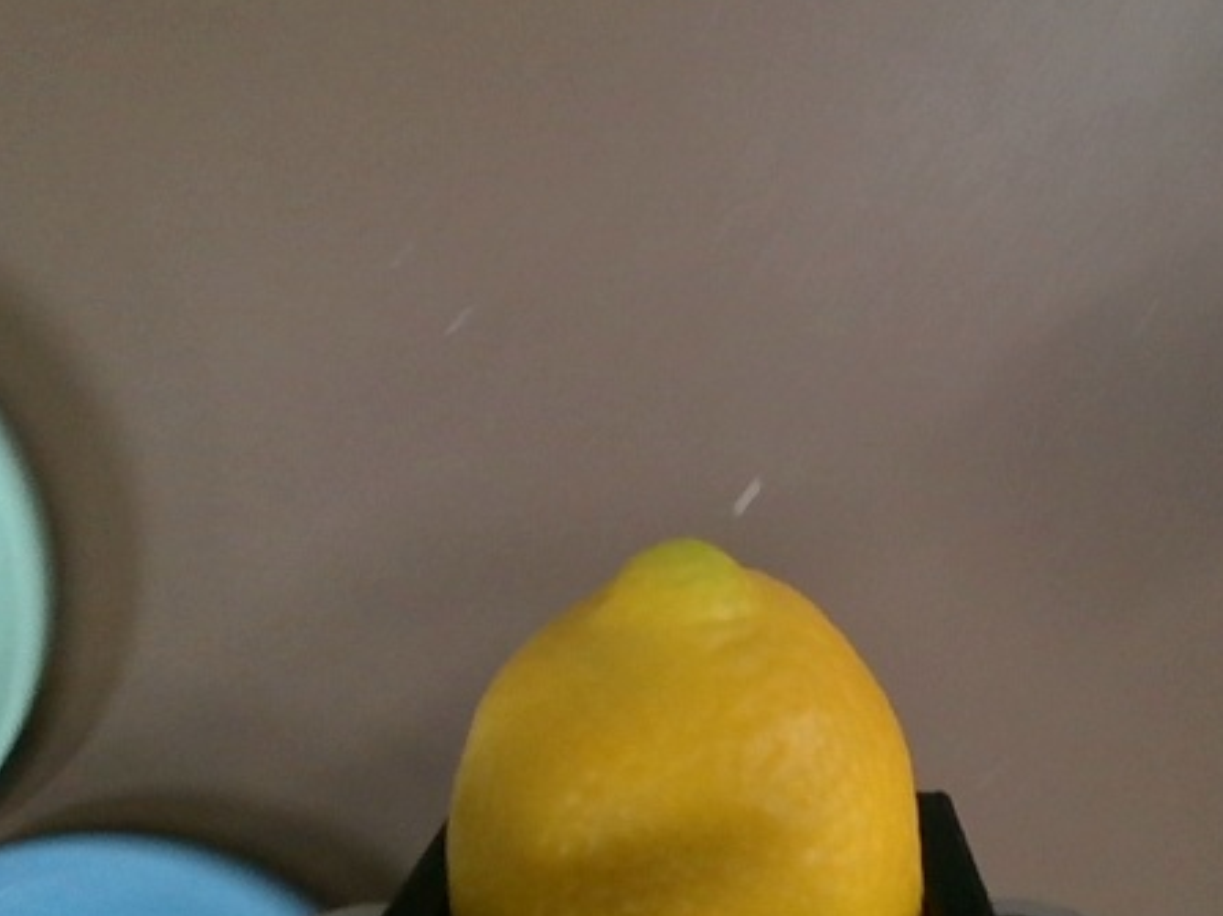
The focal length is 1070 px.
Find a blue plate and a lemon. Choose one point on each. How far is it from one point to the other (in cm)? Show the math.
Blue plate: at (28, 914), depth ≈ 31.1 cm
Lemon: at (686, 824), depth ≈ 10.8 cm
Offset across the image ≈ 23.4 cm
Depth offset = 31.1 - 10.8 = 20.3 cm
Straight-line distance = √(offset across the image² + depth offset²) = √(23.4² + 20.3²) = 31.0 cm
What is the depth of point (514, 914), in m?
0.111
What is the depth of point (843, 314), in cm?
32.1
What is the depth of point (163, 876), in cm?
30.8
